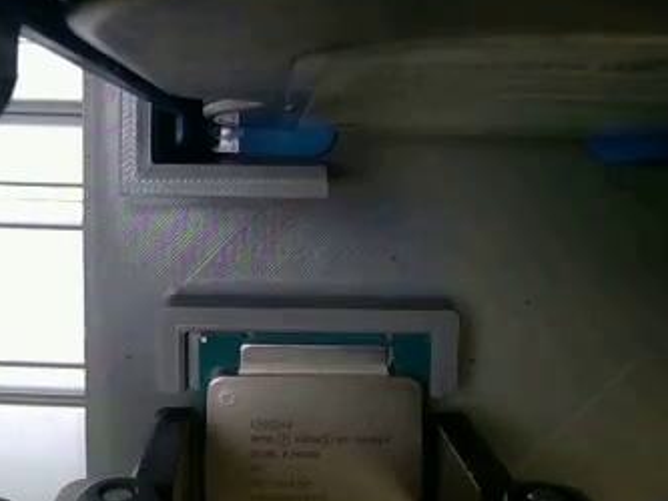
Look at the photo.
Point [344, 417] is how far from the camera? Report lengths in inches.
5.9 in
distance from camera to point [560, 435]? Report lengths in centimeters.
16.9 cm
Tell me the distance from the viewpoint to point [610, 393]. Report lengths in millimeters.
168 mm
